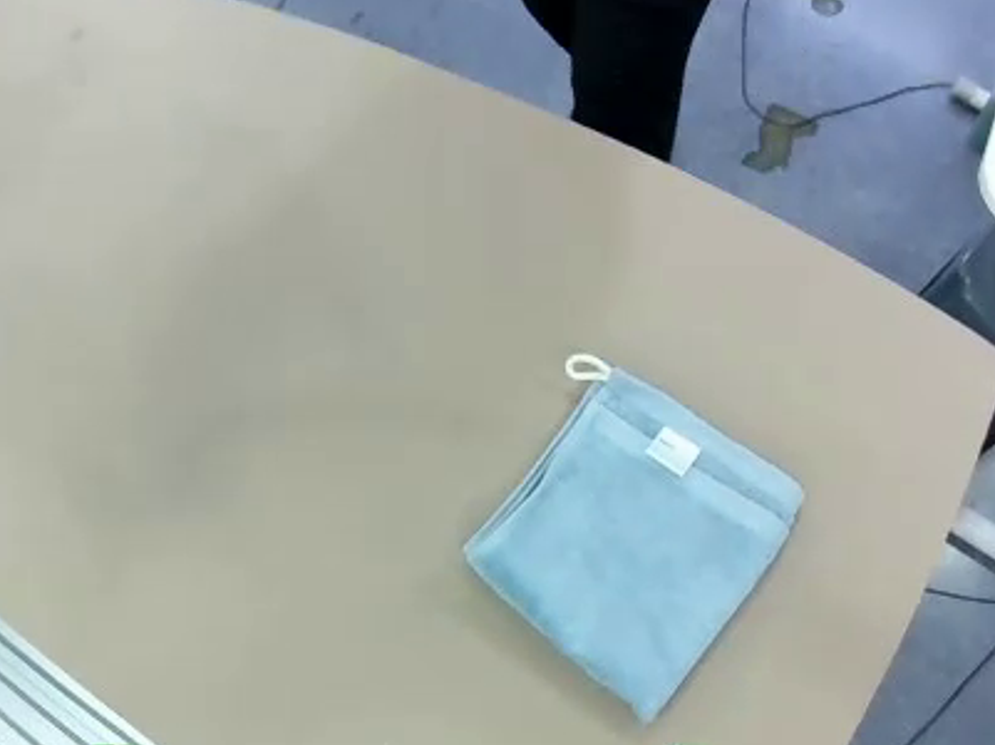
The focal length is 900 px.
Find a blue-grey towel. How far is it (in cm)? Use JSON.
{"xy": [633, 540], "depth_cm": 58.7}
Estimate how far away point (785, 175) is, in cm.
163.1
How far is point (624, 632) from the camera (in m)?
0.57
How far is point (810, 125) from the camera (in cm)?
165.1
